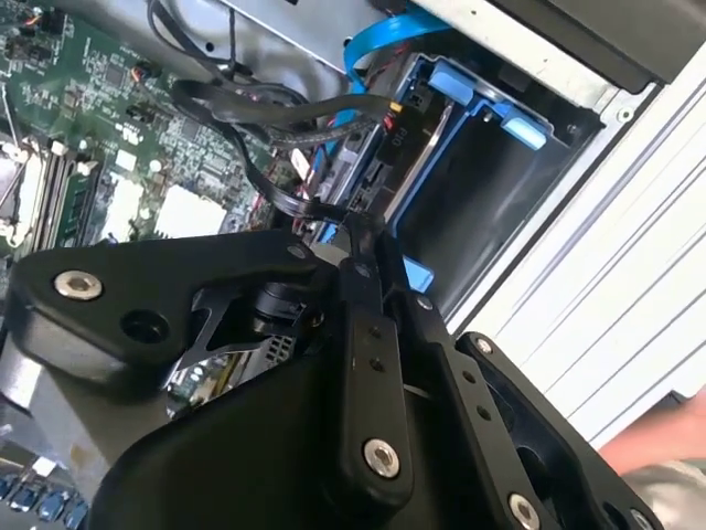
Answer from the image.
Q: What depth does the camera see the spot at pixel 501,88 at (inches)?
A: approximately 6.2 inches
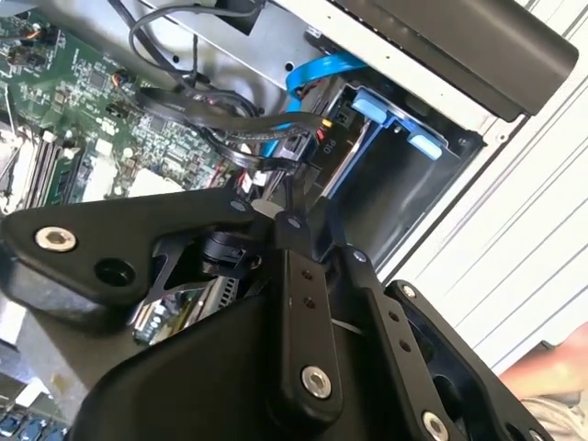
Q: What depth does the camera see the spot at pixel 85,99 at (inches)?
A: approximately 12.3 inches
